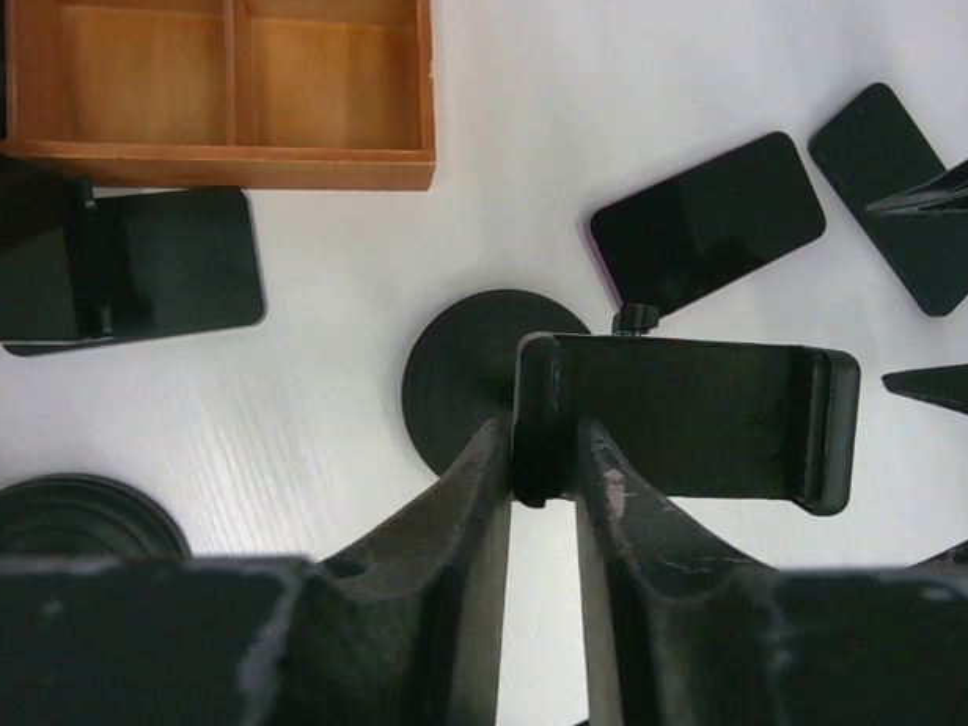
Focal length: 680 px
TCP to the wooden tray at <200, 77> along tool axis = 239 millimeters
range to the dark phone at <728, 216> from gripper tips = 288 millimeters
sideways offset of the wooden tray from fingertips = Left: 171 millimeters
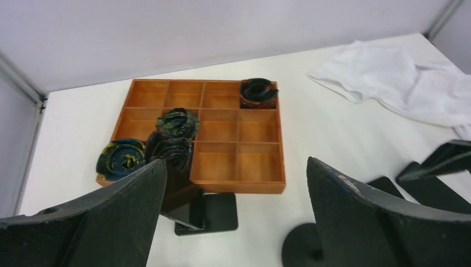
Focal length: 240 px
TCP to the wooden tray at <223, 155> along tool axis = 209 millimeters
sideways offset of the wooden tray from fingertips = Left: 31 millimeters
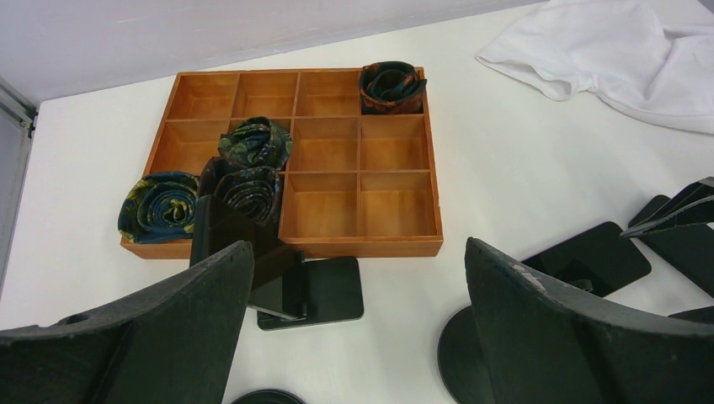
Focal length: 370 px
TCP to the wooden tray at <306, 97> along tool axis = 374 millimeters
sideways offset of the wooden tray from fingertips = Left: 78 millimeters
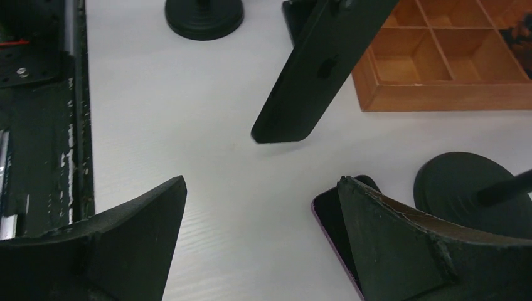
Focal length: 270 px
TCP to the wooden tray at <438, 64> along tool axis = 195 millimeters
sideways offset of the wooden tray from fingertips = Right: 204 millimeters
